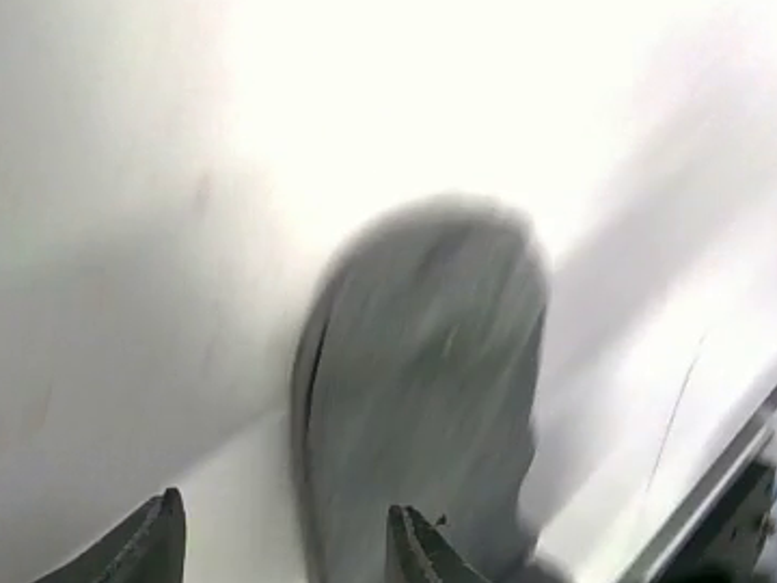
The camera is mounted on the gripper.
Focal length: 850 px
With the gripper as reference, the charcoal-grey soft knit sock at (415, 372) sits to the right.
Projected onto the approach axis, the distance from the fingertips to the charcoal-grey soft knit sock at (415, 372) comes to 59 millimeters.
